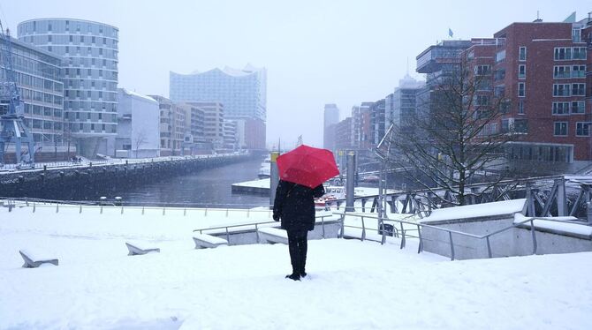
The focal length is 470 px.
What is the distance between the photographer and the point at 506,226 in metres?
11.2

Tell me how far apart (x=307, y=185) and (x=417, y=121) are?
17.9 m

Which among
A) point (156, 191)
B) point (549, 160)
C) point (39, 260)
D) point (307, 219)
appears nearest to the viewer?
point (307, 219)

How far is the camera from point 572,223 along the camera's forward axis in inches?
367

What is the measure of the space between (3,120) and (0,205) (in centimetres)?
3955

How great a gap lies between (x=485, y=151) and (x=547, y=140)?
30.7m

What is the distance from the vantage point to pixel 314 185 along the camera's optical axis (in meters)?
6.54

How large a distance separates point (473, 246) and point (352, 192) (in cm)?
1459

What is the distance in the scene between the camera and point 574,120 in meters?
44.3

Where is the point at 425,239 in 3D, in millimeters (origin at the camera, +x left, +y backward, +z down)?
(-3681, -13258, 2123)

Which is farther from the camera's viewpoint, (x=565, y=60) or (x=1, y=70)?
(x=1, y=70)

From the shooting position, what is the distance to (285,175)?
21.3 ft

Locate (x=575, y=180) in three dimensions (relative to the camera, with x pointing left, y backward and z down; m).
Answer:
(-12.80, -21.34, 0.71)

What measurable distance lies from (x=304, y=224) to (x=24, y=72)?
84.5 metres

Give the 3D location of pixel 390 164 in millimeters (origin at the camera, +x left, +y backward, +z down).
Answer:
(-4935, -24453, -23)

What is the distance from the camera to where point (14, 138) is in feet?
230

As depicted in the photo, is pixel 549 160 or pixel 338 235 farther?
pixel 549 160

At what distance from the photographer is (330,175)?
6.82 meters

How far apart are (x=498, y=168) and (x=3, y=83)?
66.0 metres

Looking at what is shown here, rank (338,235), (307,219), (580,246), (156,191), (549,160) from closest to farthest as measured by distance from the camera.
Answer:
1. (307,219)
2. (580,246)
3. (338,235)
4. (549,160)
5. (156,191)

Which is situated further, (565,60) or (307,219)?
(565,60)

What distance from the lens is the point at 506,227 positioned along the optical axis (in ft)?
35.1

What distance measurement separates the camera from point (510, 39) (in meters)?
46.1
